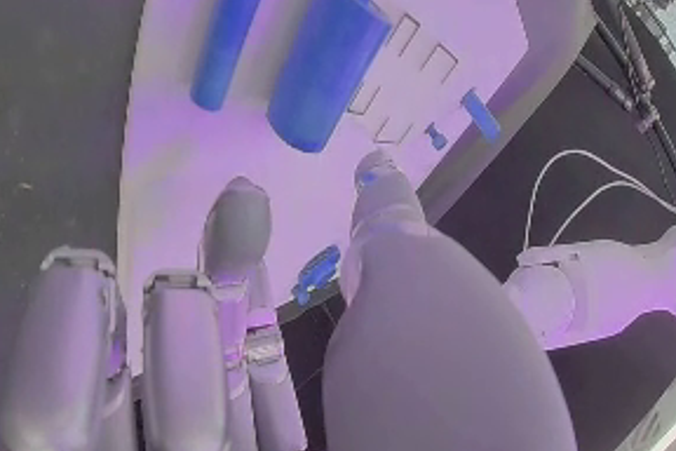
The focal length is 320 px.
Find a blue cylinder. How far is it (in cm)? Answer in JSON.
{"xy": [343, 29], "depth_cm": 10.3}
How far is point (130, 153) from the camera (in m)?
0.12
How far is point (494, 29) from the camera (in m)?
0.21
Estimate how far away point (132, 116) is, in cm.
10.6
